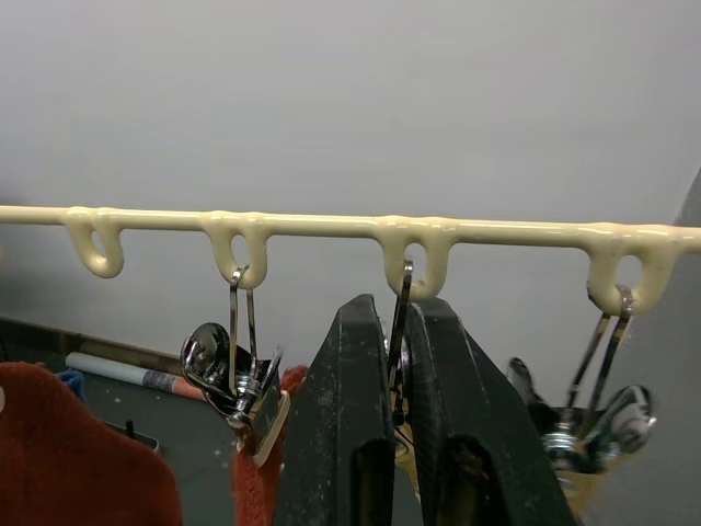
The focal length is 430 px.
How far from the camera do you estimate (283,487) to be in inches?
2.30

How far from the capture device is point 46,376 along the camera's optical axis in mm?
151

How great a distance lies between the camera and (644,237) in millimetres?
98

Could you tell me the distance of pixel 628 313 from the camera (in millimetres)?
115

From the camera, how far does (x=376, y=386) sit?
0.221 ft

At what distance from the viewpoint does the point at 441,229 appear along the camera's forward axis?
0.105 m

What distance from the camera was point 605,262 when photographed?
10.5 cm

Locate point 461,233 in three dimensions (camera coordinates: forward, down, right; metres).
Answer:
(0.107, -0.007, 0.028)

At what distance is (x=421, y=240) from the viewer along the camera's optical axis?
10.5cm

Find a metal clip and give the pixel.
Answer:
(401, 328)

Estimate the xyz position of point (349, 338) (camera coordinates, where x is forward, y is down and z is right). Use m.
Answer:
(0.079, 0.014, 0.000)
